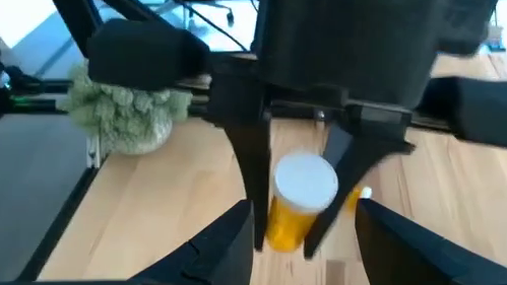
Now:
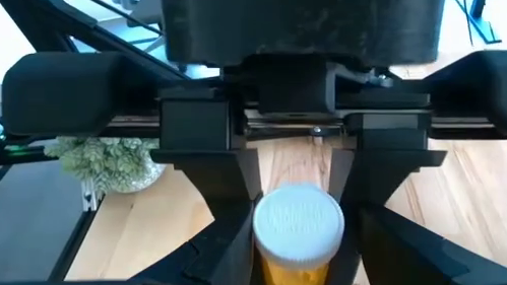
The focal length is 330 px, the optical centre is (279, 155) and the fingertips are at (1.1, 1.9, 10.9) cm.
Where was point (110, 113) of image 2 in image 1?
[177, 77]
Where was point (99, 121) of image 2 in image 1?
[169, 82]
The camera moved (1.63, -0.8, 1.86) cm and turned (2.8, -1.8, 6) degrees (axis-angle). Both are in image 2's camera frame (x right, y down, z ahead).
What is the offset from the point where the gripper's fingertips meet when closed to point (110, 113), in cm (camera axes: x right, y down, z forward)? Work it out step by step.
Same point in image 1: (177, 77)
Lens distortion: small
With the camera's turn undone = (177, 77) rotated by (-2.8, 1.8, -6) degrees = (183, 105)
Shift in x = 183 − 110 = 73 px
Pixels from centre = 183 − 279 = -96 px
Depth = (focal length × move right − pixels from centre × move ahead) / shift = (330 × 1.63 − (-96) × 1.86) / 73 = (537.9 − (-178.56)) / 73 = 716.46 / 73 = 9.8 cm
Right of the camera = (x − centre x) × depth / focal length = (110 − 279) × 9.8 / 330 = -5.0 cm
Down from the camera = (y − centre y) × depth / focal length = (113 − 155) × 9.8 / 330 = -1.2 cm
Offset = (right, down, depth) − fingertips = (-5.0, -1.2, 9.8) − (1.1, 1.9, 10.9) = (-6.1, -3.1, -1.1) cm
Between the fingers? no
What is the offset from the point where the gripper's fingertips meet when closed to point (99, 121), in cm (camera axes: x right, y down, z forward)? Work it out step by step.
Same point in image 1: (169, 82)
Lens distortion: small
With the camera's turn undone = (169, 82) rotated by (-2.8, 1.8, -6) degrees = (175, 110)
Shift in x = 175 − 99 = 76 px
Pixels from centre = 175 − 279 = -104 px
Depth = (focal length × move right − pixels from centre × move ahead) / shift = (330 × 1.63 − (-104) × 1.86) / 76 = (537.9 − (-193.44)) / 76 = 731.34 / 76 = 9.6 cm
Right of the camera = (x − centre x) × depth / focal length = (99 − 279) × 9.6 / 330 = -5.2 cm
Down from the camera = (y − centre y) × depth / focal length = (121 − 155) × 9.6 / 330 = -1.0 cm
Offset = (right, down, depth) − fingertips = (-5.2, -1.0, 9.6) − (1.1, 1.9, 10.9) = (-6.3, -2.9, -1.3) cm
Between the fingers? no
